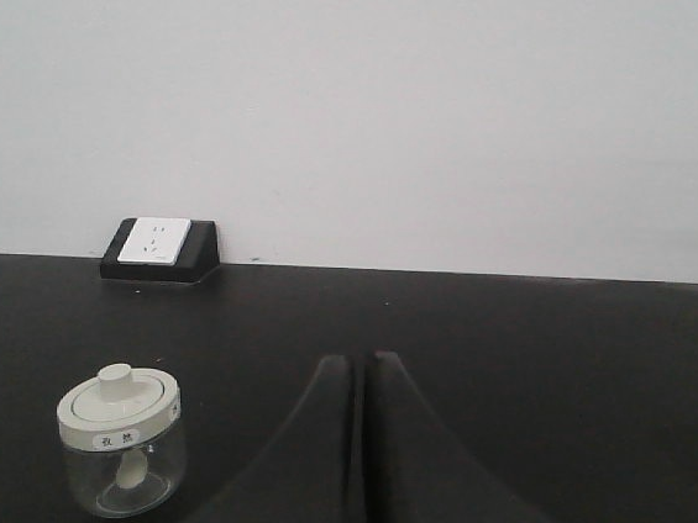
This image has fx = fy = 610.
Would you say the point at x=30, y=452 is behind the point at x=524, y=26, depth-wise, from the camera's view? No.
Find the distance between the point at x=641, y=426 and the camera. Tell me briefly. 0.531 metres from the camera.
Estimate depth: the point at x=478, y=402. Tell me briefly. Roughly 0.569 metres.
